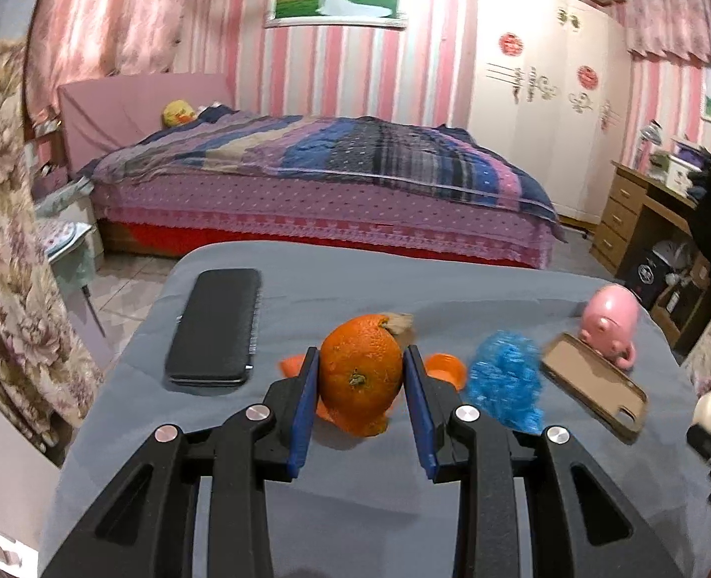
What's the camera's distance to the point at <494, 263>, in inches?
About 42.3 in
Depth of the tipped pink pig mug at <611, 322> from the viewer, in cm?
About 25.3 cm
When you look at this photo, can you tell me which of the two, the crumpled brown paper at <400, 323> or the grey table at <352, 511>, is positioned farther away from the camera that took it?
The crumpled brown paper
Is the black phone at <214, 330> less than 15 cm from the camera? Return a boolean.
False
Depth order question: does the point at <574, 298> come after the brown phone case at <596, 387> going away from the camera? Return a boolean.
True
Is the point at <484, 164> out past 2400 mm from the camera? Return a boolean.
False
